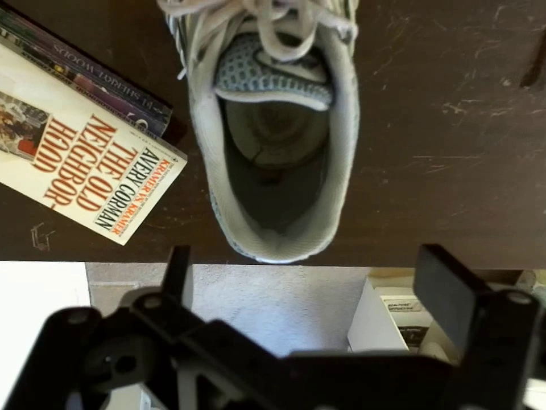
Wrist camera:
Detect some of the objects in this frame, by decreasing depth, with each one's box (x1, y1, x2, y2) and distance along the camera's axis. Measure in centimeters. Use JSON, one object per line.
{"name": "white box", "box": [348, 277, 432, 352], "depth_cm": 152.2}
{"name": "gray sneaker", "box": [158, 0, 359, 263], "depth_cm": 16.0}

